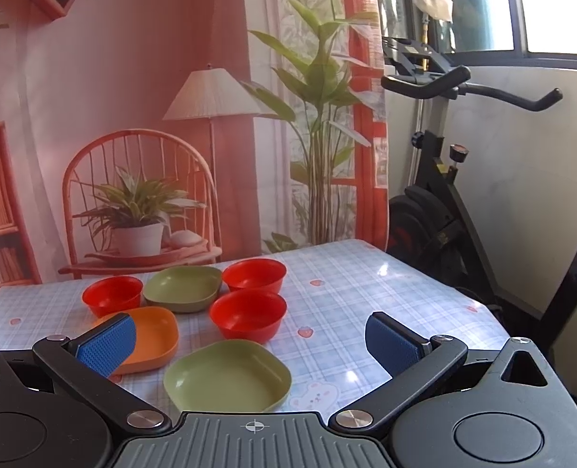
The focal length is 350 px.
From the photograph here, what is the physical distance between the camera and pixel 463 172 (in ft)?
3.86

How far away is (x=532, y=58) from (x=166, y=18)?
108.7 centimetres

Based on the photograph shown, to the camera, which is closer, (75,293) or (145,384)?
(145,384)

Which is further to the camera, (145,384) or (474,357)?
(145,384)

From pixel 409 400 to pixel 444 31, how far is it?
1.60 meters

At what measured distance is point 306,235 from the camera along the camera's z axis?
1019 millimetres

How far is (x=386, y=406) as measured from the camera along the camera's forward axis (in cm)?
6.3

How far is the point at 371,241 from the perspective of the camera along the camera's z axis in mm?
1053

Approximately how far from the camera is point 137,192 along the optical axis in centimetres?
83.1

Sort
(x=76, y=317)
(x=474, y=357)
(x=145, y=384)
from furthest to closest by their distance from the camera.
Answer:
(x=76, y=317) > (x=145, y=384) > (x=474, y=357)

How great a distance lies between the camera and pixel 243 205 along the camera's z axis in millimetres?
937

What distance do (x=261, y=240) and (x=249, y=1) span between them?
0.65m

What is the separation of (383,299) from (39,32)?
3.256ft

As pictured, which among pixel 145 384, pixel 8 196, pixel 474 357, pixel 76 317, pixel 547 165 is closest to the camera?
pixel 474 357

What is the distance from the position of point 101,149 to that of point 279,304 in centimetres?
58.8

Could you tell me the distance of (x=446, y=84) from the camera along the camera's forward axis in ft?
1.98

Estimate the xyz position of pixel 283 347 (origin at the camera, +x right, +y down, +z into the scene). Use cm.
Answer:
(-0.6, 16.8, 50.9)

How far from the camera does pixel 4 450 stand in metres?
0.04

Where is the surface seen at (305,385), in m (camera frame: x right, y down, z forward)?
(0.025, 0.196, 0.431)

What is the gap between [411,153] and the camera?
1357 mm

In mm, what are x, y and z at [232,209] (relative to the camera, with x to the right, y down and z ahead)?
(-147, -64, 932)

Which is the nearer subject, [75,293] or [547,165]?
[75,293]

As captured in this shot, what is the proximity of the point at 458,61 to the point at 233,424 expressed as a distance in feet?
4.90
